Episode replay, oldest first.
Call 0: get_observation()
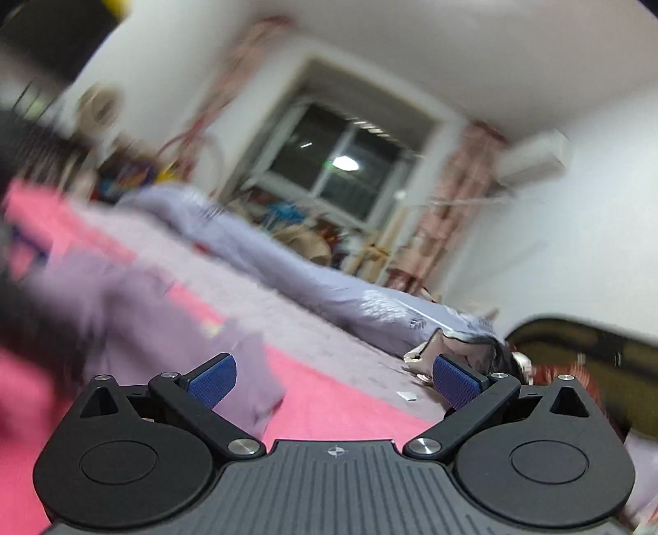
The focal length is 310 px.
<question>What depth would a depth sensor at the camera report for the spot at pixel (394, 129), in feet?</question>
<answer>10.0 feet.</answer>
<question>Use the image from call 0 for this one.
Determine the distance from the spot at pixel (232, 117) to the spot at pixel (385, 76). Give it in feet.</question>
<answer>4.9 feet.</answer>
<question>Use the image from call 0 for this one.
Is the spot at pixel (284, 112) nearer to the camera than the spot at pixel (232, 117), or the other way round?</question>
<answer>The spot at pixel (232, 117).</answer>
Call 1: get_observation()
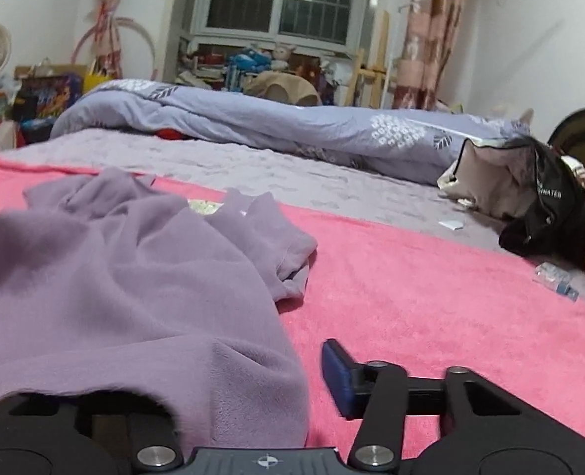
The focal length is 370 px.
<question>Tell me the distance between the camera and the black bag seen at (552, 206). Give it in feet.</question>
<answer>1.9 feet.</answer>
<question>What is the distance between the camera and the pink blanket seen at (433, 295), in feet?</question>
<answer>1.3 feet.</answer>
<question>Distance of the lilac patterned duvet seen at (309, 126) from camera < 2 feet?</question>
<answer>No.</answer>
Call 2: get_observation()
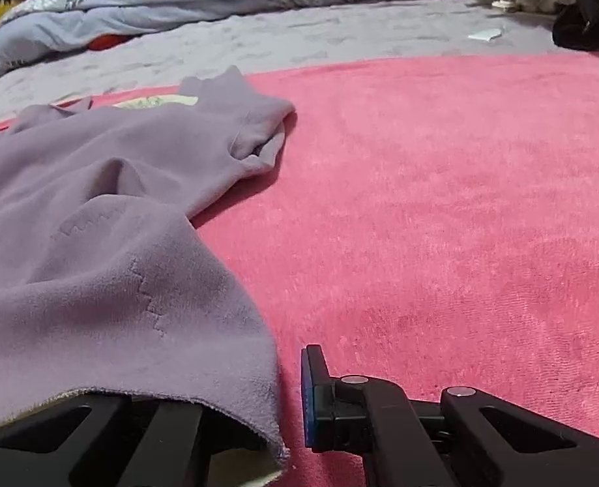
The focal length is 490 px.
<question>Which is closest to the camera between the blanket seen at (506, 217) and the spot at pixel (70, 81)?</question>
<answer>The blanket seen at (506, 217).</answer>
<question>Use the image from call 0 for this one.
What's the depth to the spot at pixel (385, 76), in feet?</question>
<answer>7.9 feet.</answer>
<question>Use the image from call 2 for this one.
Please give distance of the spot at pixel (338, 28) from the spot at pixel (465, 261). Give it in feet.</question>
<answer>2.3 feet.</answer>
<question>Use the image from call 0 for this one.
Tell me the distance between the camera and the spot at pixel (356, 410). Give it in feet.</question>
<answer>1.5 feet.</answer>
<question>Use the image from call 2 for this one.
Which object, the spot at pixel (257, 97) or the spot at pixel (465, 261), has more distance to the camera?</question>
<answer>The spot at pixel (257, 97).</answer>
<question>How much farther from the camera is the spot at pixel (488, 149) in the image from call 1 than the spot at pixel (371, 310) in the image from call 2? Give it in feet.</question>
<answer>1.8 feet.</answer>
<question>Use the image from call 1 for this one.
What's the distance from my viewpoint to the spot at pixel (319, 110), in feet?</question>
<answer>3.7 feet.</answer>
